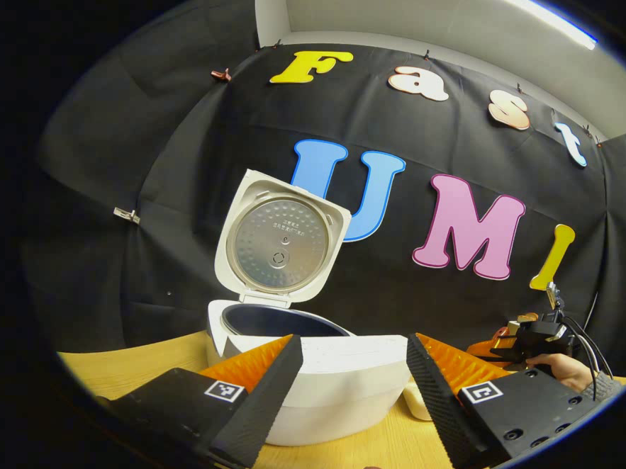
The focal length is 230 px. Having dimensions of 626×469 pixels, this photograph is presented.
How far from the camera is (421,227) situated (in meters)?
0.583

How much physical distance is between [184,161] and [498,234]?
3.610 ft

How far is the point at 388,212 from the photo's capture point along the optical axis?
1.978 feet

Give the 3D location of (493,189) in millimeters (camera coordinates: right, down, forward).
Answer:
(551, -165, 529)

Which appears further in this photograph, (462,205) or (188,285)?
(188,285)

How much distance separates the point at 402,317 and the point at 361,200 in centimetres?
41.6

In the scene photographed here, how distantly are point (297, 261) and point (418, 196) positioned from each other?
40.0 cm

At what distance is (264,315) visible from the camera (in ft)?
1.250

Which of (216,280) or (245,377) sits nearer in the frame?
(245,377)

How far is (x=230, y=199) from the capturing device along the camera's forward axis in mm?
701

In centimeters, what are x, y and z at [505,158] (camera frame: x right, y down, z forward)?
(62.8, -30.2, 51.4)

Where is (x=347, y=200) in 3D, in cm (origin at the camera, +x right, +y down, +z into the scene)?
(9.6, -11.1, 62.8)

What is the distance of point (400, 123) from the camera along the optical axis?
605mm

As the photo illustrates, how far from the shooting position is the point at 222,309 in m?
0.319

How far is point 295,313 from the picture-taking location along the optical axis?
1.348ft

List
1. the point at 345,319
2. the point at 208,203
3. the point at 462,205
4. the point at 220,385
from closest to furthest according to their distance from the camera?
the point at 220,385, the point at 462,205, the point at 345,319, the point at 208,203

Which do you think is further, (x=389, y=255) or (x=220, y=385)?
(x=389, y=255)

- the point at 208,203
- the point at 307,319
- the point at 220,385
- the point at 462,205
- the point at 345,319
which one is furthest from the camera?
the point at 208,203

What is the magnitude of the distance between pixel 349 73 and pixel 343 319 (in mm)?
1012

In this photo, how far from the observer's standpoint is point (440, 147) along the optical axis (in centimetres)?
57.2

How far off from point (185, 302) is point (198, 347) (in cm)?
37.2

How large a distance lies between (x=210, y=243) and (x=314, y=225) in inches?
17.41

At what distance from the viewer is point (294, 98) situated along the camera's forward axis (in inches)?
27.11
